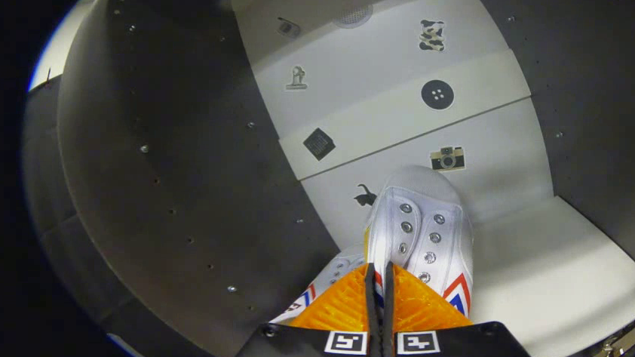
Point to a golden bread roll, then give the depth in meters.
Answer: Not in this picture.
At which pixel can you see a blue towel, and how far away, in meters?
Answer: Not in view.
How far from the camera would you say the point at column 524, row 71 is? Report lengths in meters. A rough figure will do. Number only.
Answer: 0.18
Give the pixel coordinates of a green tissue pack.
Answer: Green tissue pack not found.
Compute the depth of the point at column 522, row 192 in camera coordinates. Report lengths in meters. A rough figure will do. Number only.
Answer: 0.23
